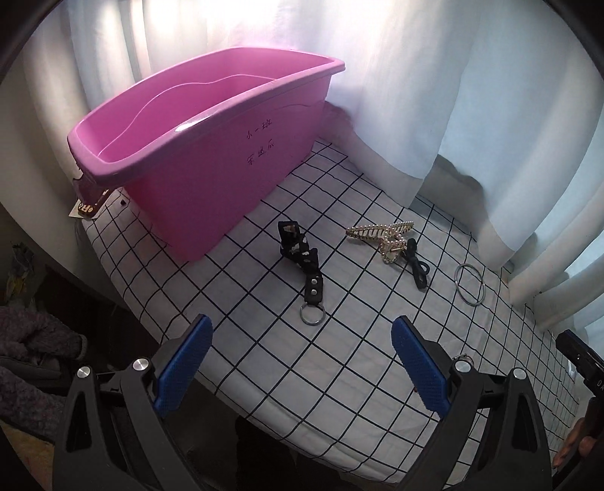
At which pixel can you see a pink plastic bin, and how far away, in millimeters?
(211, 159), 188 millimeters

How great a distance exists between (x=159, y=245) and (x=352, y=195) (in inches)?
12.26

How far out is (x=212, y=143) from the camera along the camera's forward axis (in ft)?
0.57

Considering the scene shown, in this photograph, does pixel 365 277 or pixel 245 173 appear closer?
pixel 245 173

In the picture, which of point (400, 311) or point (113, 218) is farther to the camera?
point (113, 218)

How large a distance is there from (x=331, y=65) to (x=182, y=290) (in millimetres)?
354

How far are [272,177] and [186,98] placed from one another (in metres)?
0.24

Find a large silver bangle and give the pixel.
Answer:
(470, 283)

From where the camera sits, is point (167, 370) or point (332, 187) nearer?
point (167, 370)

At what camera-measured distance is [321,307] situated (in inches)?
10.69

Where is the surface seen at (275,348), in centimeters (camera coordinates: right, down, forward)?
(-3.1, 10.7, 24.3)

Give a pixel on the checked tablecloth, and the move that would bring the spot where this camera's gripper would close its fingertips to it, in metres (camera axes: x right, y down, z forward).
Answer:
(340, 359), offset (0.043, 0.087, 0.112)

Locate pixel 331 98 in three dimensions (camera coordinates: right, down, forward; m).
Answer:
(0.054, -0.292, 0.366)

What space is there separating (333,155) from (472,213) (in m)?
0.29

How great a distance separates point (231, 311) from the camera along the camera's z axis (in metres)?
0.26

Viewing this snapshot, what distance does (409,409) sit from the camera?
0.21 metres

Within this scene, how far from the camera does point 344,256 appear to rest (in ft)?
1.01

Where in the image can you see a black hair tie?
[415, 266]

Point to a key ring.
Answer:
[302, 264]

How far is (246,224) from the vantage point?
320 mm

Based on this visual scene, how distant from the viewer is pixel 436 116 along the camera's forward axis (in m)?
0.22

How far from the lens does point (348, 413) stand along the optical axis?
0.21 meters
